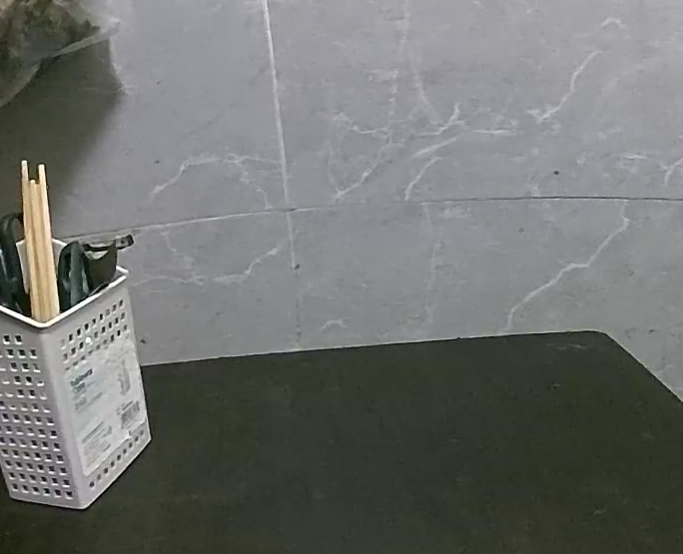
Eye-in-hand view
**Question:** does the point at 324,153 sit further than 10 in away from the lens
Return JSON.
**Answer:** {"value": true}

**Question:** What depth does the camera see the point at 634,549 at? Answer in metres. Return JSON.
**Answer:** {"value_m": 0.410}

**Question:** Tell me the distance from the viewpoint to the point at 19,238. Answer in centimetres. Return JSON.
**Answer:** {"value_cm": 50.4}

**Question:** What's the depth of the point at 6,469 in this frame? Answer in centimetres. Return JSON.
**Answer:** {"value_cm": 47.2}

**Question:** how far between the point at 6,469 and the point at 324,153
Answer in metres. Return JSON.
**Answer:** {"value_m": 0.398}

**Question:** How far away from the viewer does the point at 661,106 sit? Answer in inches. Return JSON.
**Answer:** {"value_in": 28.2}

